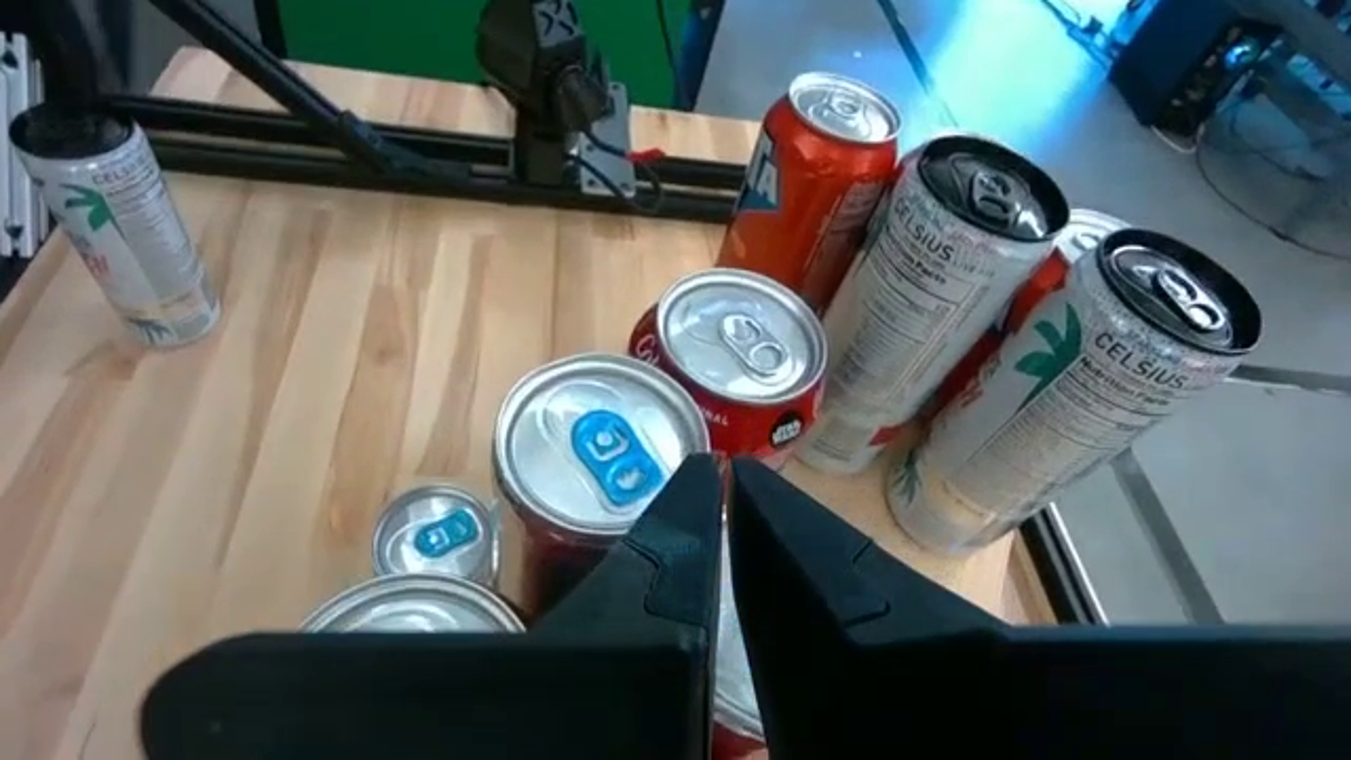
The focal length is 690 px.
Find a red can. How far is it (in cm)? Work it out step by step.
Pixel: (729, 330)
Edge pixels: (670, 288), (807, 425)
Span in pixels = √((807 − 670)² + (425 − 288)²) = 194 px
True span ≈ 6.1 cm
Depth = focal length × true span ÷ span in pixels = 690 × 6.1 ÷ 194 = 21.7 cm
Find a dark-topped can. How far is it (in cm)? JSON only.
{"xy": [967, 229], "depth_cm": 21.9}
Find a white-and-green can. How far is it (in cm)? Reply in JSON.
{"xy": [81, 148], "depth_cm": 35.9}
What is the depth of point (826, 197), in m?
0.309
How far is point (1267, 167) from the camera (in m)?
2.842
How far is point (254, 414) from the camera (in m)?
0.451
